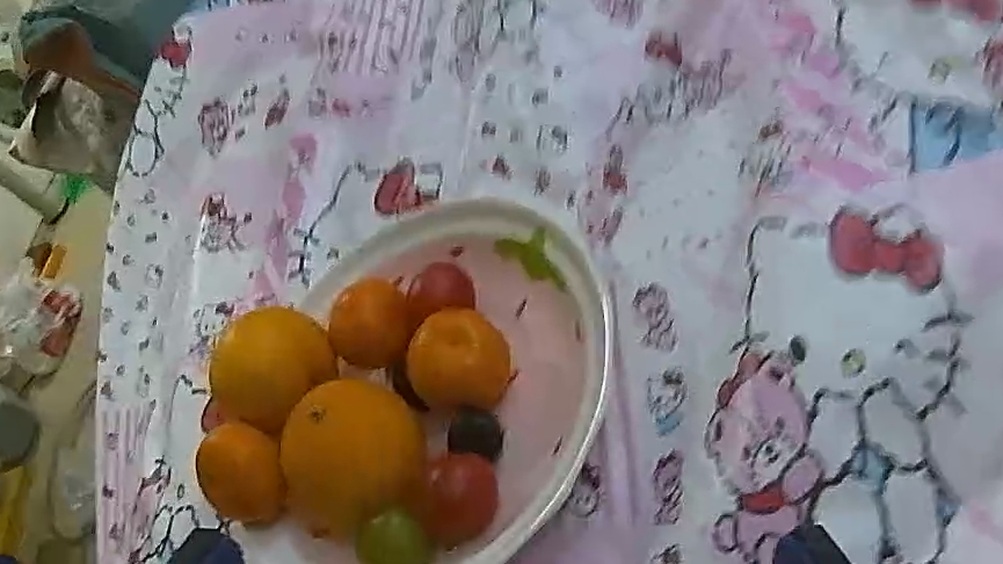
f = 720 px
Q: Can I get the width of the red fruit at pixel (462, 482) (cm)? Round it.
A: Maybe 3 centimeters.
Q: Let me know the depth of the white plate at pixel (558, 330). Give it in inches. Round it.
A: 12 inches, roughly.
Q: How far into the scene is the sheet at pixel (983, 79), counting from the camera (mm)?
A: Roughly 236 millimeters from the viewpoint.
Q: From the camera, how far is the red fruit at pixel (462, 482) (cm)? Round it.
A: I'd say 26 centimeters.
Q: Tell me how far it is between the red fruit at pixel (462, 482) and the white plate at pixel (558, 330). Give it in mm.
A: Around 76 millimeters, point to point.
